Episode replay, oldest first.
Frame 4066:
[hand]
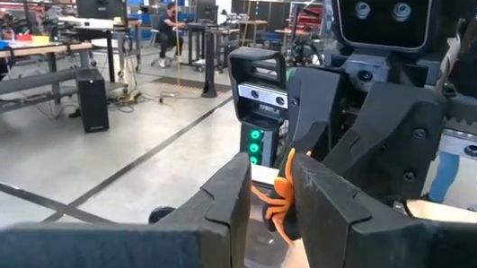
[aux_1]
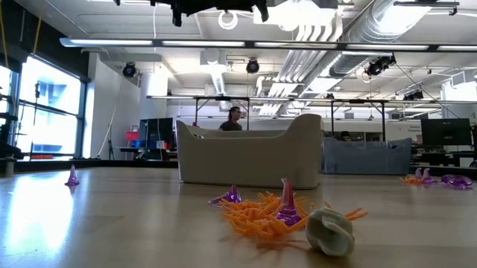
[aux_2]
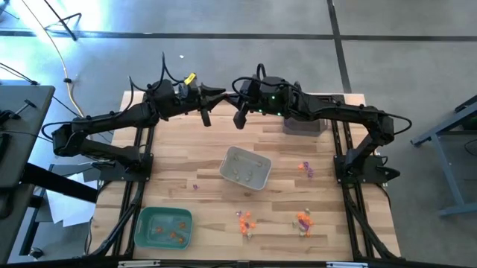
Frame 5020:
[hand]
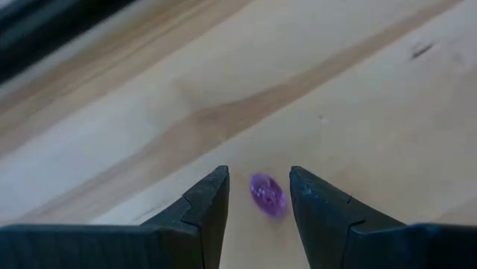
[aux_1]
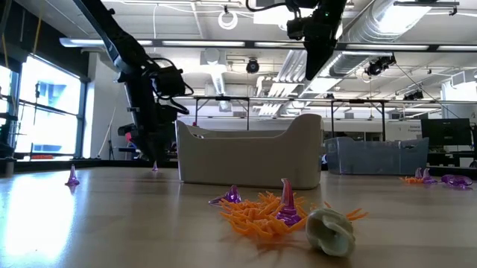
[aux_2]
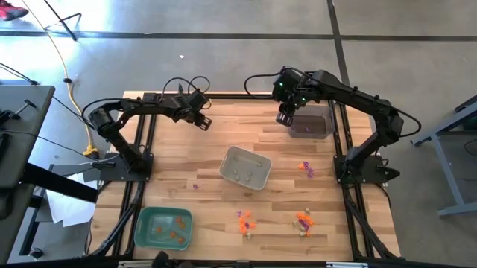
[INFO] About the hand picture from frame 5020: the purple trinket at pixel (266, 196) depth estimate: 12 cm.
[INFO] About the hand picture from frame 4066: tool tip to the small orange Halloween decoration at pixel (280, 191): 1 cm.
